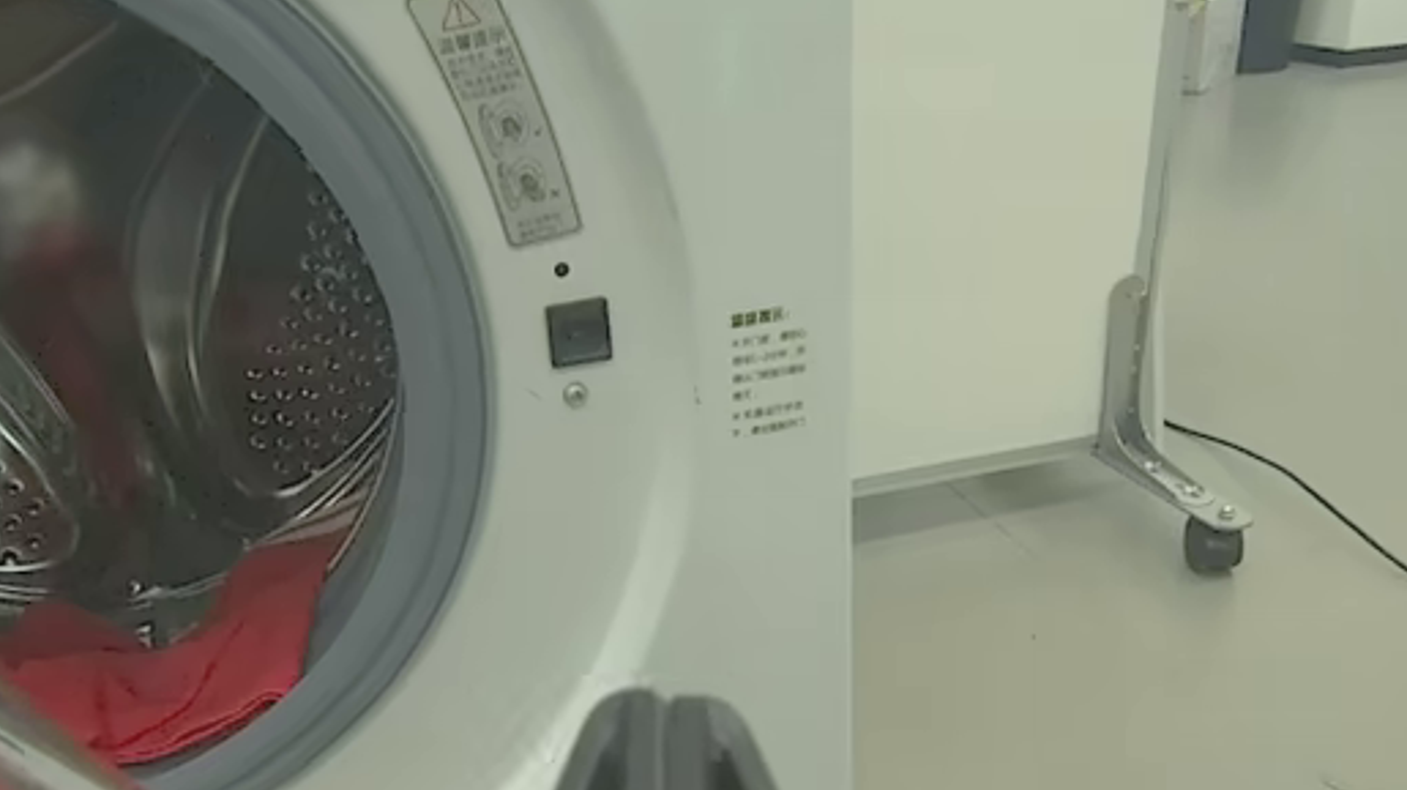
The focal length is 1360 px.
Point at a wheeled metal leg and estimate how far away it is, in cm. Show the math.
Position in the image: (1121, 436)
Opposite edges: (1107, 336), (1208, 572)
Apparent size = √((1208 − 1107)² + (572 − 336)²) = 257 px
Physical size ≈ 22.4 cm
Depth = focal length × physical size / apparent size = 1360 × 22.4 / 257 = 118.5 cm
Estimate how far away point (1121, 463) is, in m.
1.217
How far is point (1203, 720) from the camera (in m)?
0.963
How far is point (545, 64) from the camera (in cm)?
38.6
